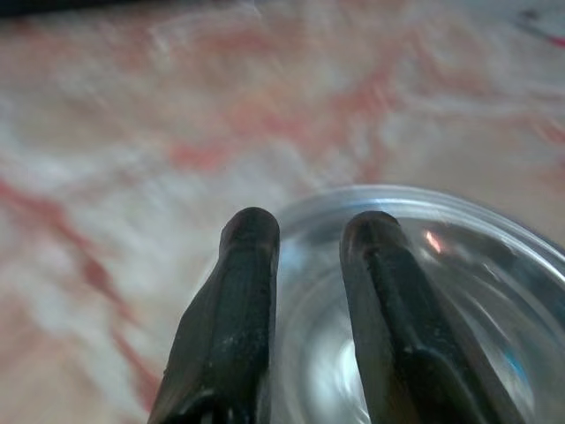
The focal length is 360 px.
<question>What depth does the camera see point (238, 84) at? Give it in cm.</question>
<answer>~40.8 cm</answer>
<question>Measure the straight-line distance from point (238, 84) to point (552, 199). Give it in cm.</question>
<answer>~31.9 cm</answer>
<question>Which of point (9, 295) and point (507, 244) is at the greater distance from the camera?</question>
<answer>Point (9, 295)</answer>
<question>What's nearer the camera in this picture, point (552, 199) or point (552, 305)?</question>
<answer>Point (552, 305)</answer>
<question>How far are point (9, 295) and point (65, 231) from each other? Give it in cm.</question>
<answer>~5.3 cm</answer>
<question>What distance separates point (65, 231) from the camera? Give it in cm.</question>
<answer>~25.2 cm</answer>
